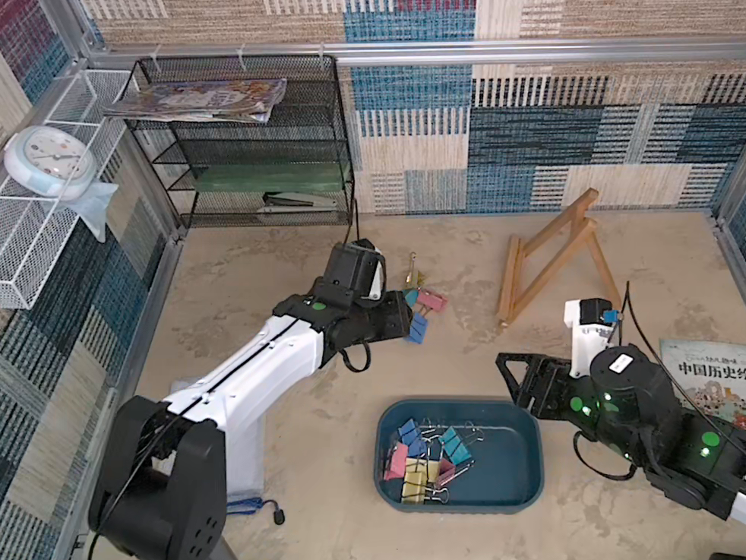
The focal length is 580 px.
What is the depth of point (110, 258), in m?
1.030
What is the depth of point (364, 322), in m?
0.748
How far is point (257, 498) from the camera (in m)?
0.856
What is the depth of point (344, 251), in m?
0.696
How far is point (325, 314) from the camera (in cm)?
64.5
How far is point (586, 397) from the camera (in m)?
0.626
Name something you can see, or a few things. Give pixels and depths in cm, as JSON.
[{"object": "wooden easel stand", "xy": [509, 303], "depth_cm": 102.6}]
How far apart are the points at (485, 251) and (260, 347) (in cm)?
65.9
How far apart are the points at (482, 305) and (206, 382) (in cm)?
64.2
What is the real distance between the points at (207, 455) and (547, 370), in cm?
36.2
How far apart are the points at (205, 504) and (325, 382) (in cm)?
52.7
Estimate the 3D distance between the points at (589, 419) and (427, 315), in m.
0.492
